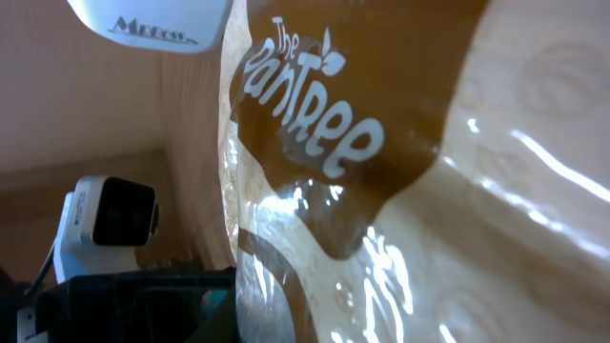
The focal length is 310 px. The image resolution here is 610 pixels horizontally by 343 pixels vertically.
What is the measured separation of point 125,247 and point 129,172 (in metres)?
0.707

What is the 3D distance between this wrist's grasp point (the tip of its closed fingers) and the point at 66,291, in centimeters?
13.1

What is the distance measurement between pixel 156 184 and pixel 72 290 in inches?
29.18

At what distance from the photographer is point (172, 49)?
159 mm

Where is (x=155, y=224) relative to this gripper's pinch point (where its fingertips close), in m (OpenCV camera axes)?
(-0.105, 0.004, 0.126)

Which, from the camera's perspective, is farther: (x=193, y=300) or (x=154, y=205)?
(x=154, y=205)

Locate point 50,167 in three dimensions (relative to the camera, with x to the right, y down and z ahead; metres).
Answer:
(-0.632, -0.009, 0.767)

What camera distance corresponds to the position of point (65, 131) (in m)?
0.605

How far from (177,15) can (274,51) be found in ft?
0.219

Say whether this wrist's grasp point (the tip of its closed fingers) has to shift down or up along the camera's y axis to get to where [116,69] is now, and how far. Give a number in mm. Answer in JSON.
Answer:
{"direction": "up", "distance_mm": 184}

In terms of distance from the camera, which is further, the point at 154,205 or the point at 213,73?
the point at 154,205

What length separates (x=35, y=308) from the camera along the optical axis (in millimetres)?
147

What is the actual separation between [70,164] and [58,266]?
29.72 inches

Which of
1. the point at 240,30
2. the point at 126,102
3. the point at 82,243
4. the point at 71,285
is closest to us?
the point at 240,30

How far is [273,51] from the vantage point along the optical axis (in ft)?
0.319

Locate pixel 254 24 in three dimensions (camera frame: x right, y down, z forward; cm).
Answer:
(-1.7, -5.1, 10.7)

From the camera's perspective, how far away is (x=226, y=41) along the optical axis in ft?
0.435

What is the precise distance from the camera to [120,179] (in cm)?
20.0

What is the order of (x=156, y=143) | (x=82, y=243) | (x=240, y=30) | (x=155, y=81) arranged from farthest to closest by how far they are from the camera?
(x=156, y=143)
(x=155, y=81)
(x=82, y=243)
(x=240, y=30)

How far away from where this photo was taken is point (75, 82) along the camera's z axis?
0.456m

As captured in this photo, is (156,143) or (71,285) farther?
(156,143)

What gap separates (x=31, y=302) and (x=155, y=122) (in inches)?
23.16

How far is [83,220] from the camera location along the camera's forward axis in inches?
7.16

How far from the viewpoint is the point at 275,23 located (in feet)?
0.316

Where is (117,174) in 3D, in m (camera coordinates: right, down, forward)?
(-0.484, 0.011, 0.806)

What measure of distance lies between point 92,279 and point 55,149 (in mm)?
693
